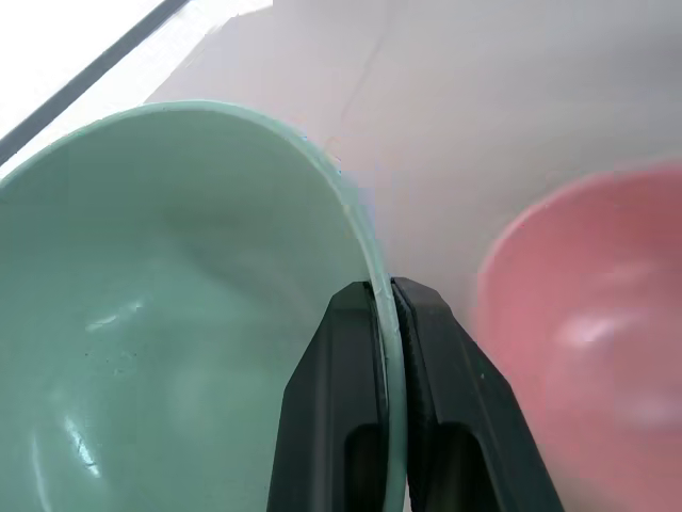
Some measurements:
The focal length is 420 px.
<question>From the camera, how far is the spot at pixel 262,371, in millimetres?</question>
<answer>About 123 mm</answer>
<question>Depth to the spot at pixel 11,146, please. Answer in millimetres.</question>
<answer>About 720 mm</answer>
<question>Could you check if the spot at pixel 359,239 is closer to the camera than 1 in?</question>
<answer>No</answer>
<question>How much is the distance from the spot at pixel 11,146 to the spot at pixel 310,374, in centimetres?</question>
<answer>About 89.6 cm</answer>
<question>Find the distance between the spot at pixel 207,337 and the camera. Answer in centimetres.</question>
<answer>About 13.3 cm</answer>
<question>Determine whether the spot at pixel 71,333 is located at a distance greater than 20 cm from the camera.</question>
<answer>No</answer>
